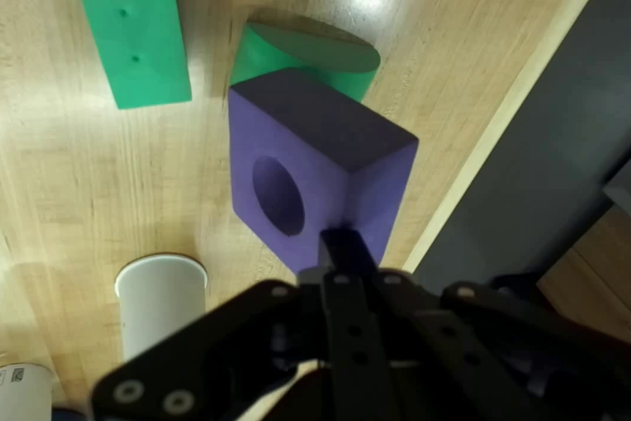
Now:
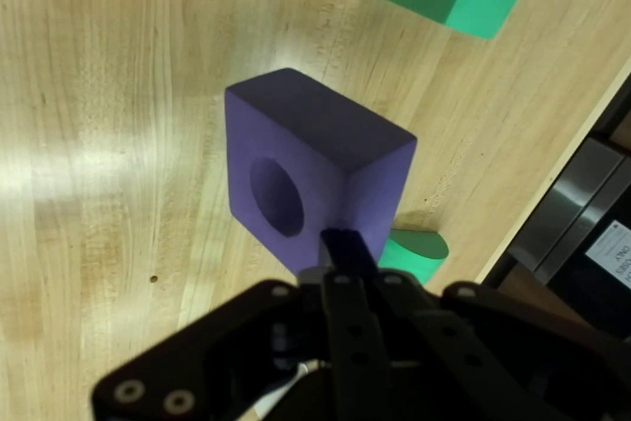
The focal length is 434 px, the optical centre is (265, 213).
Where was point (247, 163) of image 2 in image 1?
moved
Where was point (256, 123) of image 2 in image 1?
moved
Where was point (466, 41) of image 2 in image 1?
out of view
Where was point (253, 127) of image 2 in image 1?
moved
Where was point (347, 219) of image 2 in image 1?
moved
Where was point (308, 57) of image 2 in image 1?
out of view
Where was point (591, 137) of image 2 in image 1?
out of view
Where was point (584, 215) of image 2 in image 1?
out of view
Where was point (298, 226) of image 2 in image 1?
moved
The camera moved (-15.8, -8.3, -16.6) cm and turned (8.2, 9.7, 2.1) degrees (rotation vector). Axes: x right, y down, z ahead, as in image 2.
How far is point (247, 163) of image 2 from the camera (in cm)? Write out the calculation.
In image 1: it moved, so can't triangulate
Depth: about 20.1 cm
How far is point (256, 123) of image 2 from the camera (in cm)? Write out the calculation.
In image 1: it moved, so can't triangulate
Depth: about 18.1 cm
